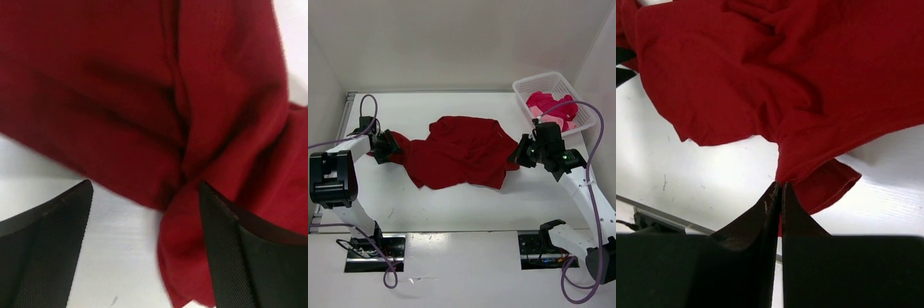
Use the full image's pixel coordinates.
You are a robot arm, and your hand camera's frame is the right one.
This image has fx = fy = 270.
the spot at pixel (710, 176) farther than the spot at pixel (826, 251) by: 45.0 cm
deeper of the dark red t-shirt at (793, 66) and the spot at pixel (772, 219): the dark red t-shirt at (793, 66)
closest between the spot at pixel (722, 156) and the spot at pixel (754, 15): the spot at pixel (754, 15)
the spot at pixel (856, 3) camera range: 26.3 cm
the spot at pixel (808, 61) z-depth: 30.9 cm
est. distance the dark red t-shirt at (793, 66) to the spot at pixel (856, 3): 9.3 cm
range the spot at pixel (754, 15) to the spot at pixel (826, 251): 35.4 cm
